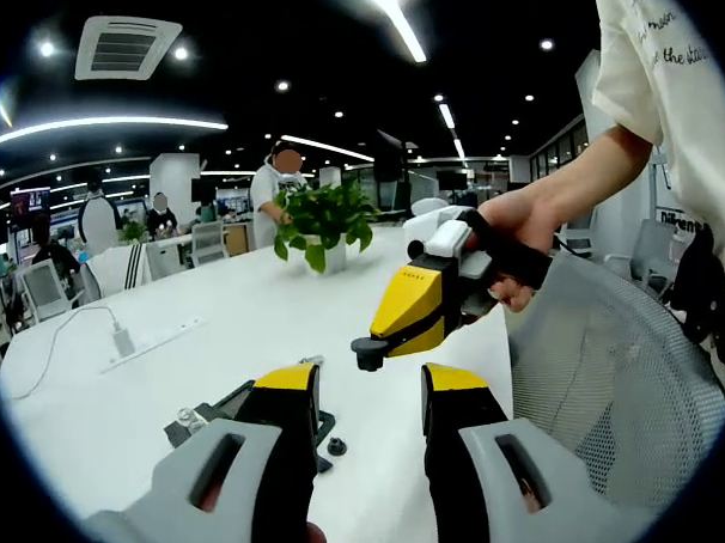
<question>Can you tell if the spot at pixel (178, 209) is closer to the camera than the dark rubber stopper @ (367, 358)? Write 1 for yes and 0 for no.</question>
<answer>0</answer>
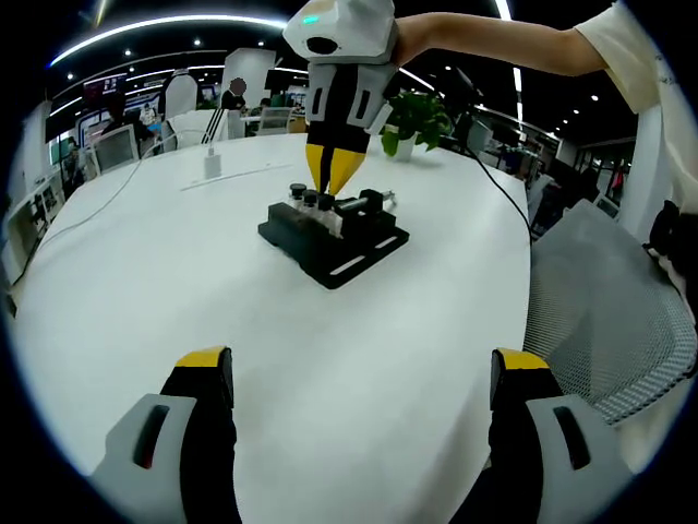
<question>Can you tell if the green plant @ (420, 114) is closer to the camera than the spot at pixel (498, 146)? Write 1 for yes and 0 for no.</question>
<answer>1</answer>
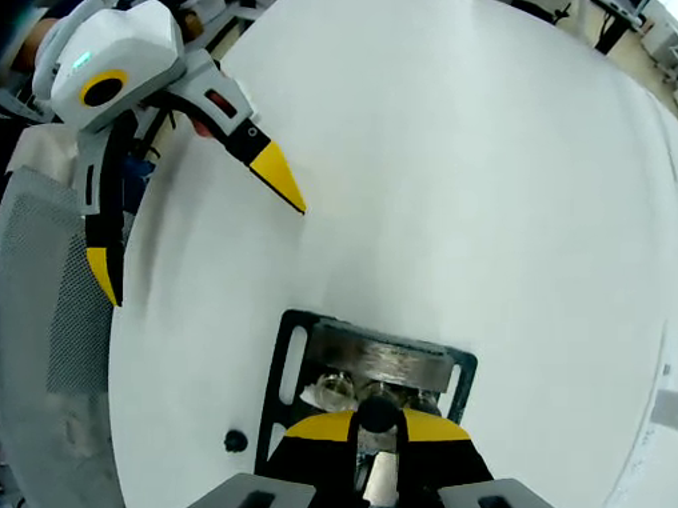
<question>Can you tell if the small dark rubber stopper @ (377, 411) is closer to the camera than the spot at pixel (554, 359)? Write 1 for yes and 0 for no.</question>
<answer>1</answer>
